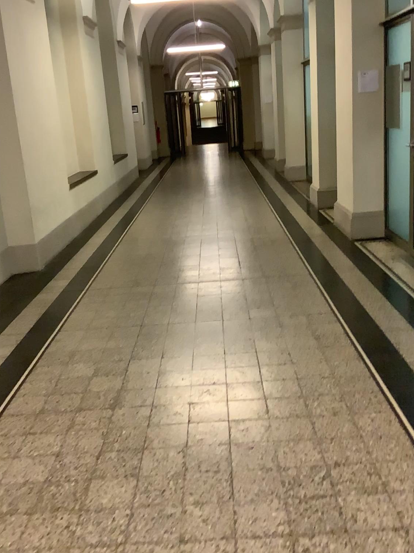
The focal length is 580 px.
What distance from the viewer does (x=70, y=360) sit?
12.3 ft

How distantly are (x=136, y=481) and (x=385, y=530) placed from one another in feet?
3.31

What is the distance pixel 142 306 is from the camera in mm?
4697

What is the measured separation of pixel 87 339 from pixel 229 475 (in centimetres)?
190

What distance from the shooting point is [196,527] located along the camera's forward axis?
2204mm

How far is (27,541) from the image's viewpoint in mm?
2201

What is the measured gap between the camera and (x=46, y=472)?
2.61m

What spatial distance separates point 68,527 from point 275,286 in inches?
117

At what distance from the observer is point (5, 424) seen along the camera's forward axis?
120 inches

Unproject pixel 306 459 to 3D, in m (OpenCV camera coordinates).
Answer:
(0.43, 0.79, 2.56)

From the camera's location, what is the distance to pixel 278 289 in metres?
4.82

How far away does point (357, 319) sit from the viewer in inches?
160

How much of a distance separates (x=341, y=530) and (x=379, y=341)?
1.75 metres

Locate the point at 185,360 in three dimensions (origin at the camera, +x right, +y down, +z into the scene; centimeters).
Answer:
(-13, 52, 365)

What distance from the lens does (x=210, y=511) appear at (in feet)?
7.50

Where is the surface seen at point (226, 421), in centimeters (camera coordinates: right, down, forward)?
(10, 72, 292)
